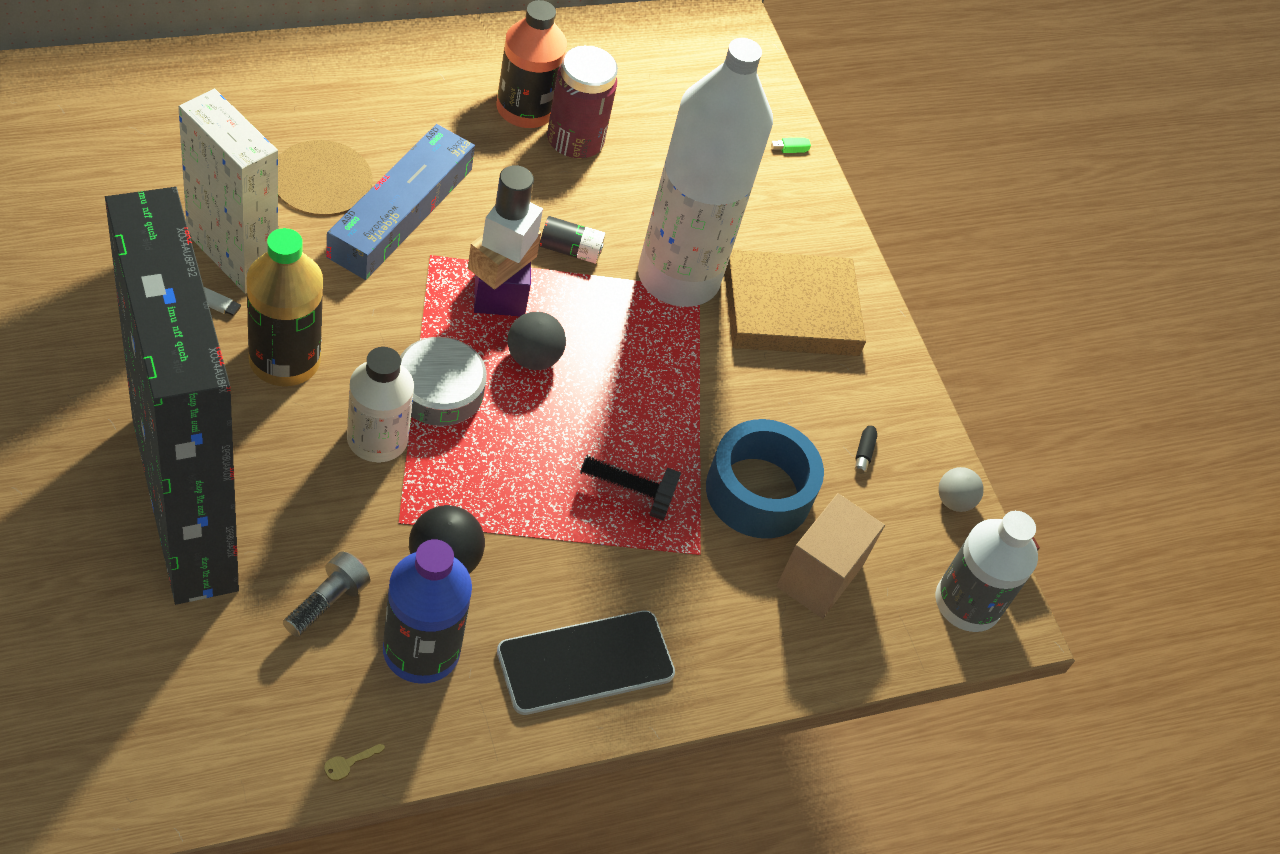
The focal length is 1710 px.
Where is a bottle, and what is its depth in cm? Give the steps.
Position in the image: (284, 311)
Opposite edges: (247, 307), (321, 307)
Apparent span = 321 - 247 = 74 px
Physical span ~ 6.5 cm
Depth = focal length * physical span / apparent span = 1710 * 6.5 / 74 = 150.2 cm
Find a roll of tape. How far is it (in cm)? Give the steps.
Position in the image: (778, 452)
Opposite edges: (742, 533), (786, 424)
Apparent span = sqrt((786 - 742)**2 + (533 - 424)**2) = 118 px
Physical span ~ 11.4 cm
Depth = focal length * physical span / apparent span = 1710 * 11.4 / 118 = 165.2 cm
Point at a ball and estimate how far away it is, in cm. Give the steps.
Position in the image: (451, 531)
Opposite edges: (415, 523), (484, 547)
Apparent span = sqrt((484 - 415)**2 + (547 - 523)**2) = 73 px
Physical span ~ 6.3 cm
Depth = focal length * physical span / apparent span = 1710 * 6.3 / 73 = 147.6 cm
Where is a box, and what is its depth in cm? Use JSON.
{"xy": [176, 391], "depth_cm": 122.1}
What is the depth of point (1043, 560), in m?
2.713
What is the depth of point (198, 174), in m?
1.592
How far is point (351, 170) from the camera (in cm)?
176.8
